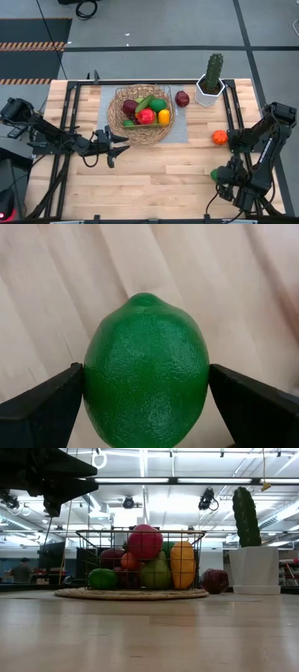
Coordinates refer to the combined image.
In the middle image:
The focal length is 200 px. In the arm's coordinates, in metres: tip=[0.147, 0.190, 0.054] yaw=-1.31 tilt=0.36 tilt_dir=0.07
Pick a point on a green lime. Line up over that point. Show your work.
Green lime: pixel (146, 373)
Where the gripper would land: (149, 371)
Gap right in the picture ≈ -0.005 m
Gap up in the picture ≈ 0.003 m
Picture right, in the arm's axes = (cos(yaw), sin(yaw)) = (cos(-1.31), sin(-1.31)) = (0.258, -0.966)
Picture up, in the arm's axes = (-sin(yaw), cos(yaw)) = (0.966, 0.258)
Move = gap right * picture right + gap up * picture up = -0.005 * (0.258, -0.966) + 0.003 * (0.966, 0.258) = (0.002, 0.006) m
Target = tip + move = (0.147, 0.190) + (0.002, 0.006) = (0.149, 0.196) m
Distance to move = sqrt(0.002^2 + 0.006^2) = 0.006 m
Lined up already (within 0.02 m)? 0.006 < 0.02, so yes
